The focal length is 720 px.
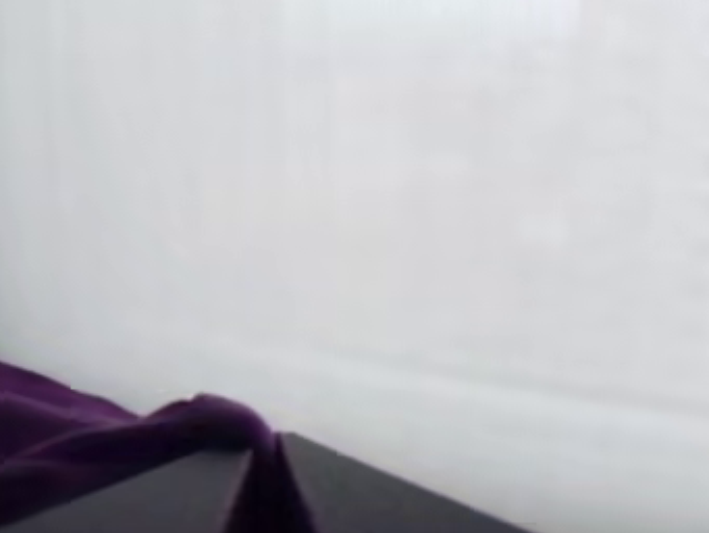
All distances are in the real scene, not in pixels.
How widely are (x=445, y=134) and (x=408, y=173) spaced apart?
0.123ft

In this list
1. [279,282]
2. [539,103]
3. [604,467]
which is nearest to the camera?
[539,103]

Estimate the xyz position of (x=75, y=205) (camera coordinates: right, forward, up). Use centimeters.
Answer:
(-24.2, 58.8, 5.4)

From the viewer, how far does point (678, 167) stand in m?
0.400

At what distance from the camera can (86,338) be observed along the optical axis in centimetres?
63.0

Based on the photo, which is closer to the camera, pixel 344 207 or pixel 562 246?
pixel 562 246

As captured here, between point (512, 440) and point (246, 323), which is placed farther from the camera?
point (246, 323)

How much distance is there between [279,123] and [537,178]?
0.182 m

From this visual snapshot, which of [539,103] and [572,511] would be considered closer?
[539,103]

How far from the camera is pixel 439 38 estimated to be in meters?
0.434

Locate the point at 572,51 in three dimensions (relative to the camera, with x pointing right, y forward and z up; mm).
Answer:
(134, 405, 129)

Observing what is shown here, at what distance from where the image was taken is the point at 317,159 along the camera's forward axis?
0.492 meters

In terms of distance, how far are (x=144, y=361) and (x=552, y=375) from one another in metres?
0.349

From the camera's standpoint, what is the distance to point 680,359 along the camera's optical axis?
0.432 meters

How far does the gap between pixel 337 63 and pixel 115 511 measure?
1.421ft

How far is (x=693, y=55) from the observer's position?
0.377 m

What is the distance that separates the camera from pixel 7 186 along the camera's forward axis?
2.010 ft

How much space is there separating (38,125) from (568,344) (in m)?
0.471

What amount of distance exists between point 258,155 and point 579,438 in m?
0.304

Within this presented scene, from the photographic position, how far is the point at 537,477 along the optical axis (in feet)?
1.621

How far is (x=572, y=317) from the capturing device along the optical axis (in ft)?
1.488

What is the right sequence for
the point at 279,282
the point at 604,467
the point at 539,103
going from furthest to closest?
the point at 279,282
the point at 604,467
the point at 539,103

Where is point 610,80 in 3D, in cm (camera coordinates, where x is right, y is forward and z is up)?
(15.6, 40.2, 11.1)
